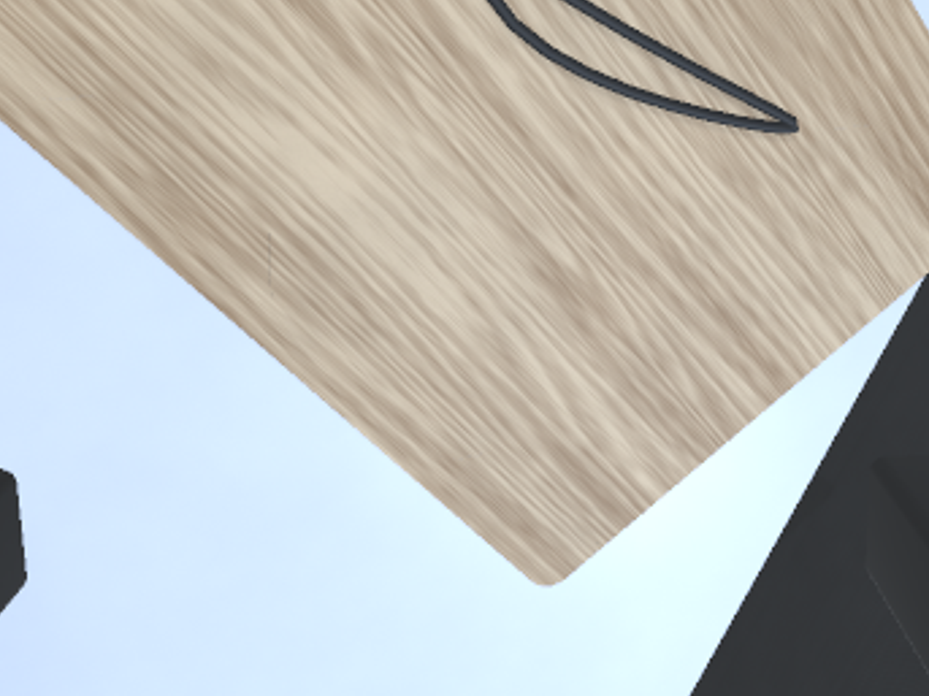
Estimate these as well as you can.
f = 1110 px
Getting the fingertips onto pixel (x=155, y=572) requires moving 0.11 meters to the left, 0.12 meters down and 0.21 meters forward.
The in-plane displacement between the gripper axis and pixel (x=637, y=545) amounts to 0.05 meters to the right and 0.14 meters down.
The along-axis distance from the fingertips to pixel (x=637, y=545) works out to 0.26 meters.
